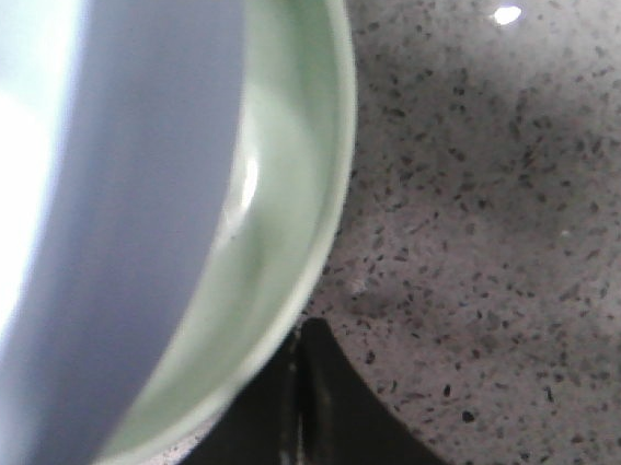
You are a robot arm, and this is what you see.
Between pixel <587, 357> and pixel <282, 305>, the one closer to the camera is pixel <282, 305>.
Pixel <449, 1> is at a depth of 13.7 cm.
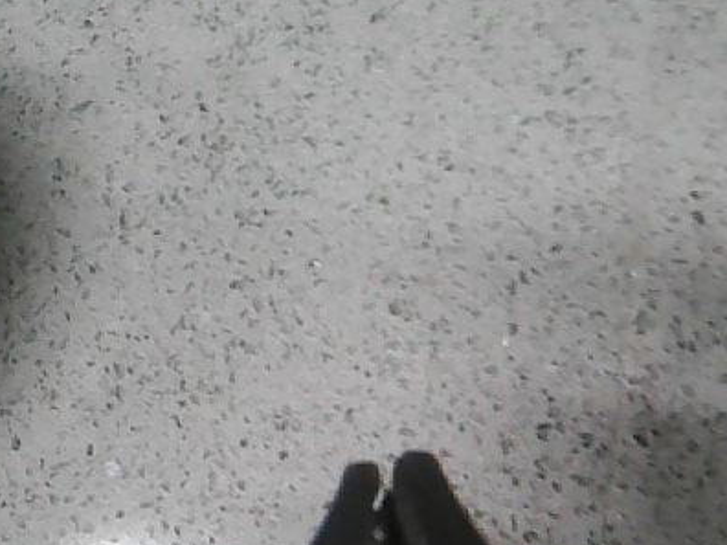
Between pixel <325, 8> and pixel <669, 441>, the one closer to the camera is pixel <669, 441>.
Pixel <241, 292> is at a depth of 23.2 cm.
